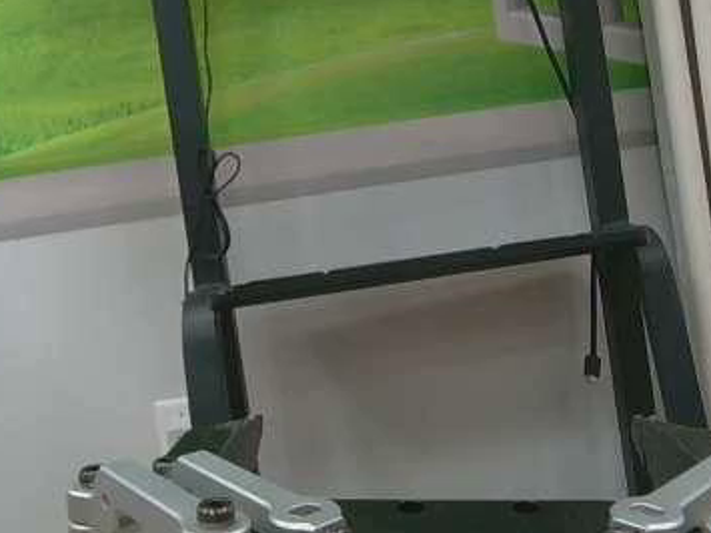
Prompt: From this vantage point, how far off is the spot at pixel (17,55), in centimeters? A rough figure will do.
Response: The spot at pixel (17,55) sits 111 centimeters from the camera.

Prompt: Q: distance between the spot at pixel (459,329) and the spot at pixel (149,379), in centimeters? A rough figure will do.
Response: The spot at pixel (459,329) and the spot at pixel (149,379) are 44 centimeters apart.

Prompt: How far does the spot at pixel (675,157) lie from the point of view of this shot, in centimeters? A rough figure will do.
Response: The camera sees the spot at pixel (675,157) at a depth of 97 centimeters.

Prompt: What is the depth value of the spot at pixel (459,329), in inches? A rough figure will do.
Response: Looking through the camera, the spot at pixel (459,329) is about 44 inches away.

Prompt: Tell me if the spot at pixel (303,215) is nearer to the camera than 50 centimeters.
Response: no

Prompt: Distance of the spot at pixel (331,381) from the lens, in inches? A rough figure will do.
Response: Seen from the camera, the spot at pixel (331,381) lies at a depth of 44 inches.

